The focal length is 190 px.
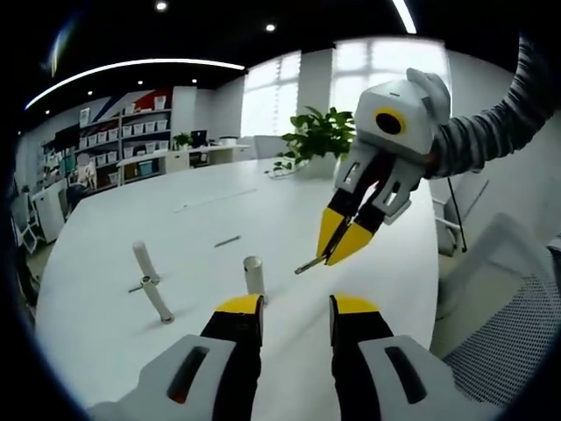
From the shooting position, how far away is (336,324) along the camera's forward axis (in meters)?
0.077

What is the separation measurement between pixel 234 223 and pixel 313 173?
626mm

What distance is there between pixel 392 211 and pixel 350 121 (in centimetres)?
81.8

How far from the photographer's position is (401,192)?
14.7 centimetres

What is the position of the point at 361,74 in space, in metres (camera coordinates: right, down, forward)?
(1.017, -2.070, 2.016)

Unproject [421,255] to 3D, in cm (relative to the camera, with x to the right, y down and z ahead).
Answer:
(26.7, 8.4, 31.3)

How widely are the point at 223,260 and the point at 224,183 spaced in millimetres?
485

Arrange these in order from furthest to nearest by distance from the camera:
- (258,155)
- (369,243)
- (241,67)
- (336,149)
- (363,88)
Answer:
(241,67) > (363,88) > (258,155) > (336,149) > (369,243)

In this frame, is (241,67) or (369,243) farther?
(241,67)

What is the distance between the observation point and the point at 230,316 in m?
0.077

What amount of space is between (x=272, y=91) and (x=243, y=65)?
4.285 feet

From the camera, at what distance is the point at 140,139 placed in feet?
10.066

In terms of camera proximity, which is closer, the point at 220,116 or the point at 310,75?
the point at 310,75

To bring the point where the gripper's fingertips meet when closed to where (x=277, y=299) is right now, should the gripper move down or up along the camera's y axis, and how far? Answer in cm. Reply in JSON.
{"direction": "down", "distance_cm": 4.7}

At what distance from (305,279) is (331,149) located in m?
0.710

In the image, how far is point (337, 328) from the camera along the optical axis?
0.073 m

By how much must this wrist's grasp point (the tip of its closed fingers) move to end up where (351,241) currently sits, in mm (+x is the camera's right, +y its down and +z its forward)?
(48, -36, 39)

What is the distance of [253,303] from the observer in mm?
92

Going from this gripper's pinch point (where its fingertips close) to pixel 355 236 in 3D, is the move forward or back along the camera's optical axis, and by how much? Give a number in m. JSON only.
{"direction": "forward", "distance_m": 0.039}

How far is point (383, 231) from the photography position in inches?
15.90

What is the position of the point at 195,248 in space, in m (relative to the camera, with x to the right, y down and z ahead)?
(-0.171, 0.060, 0.295)

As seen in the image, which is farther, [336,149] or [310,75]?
[310,75]

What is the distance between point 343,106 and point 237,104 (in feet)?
9.388

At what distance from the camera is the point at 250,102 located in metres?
3.615

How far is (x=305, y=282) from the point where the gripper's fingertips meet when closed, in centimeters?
13.8

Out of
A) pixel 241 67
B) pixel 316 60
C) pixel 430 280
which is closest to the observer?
pixel 430 280

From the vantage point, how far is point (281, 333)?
0.170 metres
